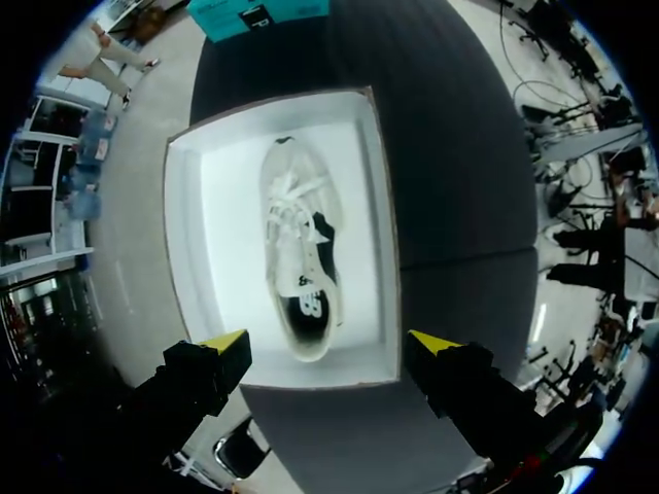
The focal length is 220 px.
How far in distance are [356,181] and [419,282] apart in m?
0.188

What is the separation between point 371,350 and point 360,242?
177 mm

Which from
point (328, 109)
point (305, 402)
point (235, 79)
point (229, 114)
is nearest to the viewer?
point (229, 114)

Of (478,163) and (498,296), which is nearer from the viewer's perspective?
(478,163)

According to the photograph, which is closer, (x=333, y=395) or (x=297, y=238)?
(x=297, y=238)

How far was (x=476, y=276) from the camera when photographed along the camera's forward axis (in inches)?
12.76

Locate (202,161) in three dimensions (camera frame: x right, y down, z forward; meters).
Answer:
(-0.231, -0.166, 0.316)

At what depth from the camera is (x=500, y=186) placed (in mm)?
300

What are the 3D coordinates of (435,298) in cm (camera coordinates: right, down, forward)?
(17.6, 7.7, 33.2)

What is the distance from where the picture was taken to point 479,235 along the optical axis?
12.40 inches

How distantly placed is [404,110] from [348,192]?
18.0 centimetres

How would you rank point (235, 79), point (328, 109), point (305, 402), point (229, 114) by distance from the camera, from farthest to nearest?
1. point (305, 402)
2. point (235, 79)
3. point (328, 109)
4. point (229, 114)

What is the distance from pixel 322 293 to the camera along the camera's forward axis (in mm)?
295

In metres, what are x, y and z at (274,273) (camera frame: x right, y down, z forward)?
(-0.064, 0.023, 0.240)

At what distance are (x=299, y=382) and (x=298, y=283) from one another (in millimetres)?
148

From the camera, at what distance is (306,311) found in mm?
297

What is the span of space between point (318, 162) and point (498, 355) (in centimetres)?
54.2

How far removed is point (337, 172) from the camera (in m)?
0.312

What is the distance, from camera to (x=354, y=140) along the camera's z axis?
0.303m

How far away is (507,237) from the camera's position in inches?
12.29

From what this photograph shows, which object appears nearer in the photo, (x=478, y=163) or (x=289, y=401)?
(x=478, y=163)

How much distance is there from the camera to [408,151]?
303 mm

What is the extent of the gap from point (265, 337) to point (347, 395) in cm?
20.2
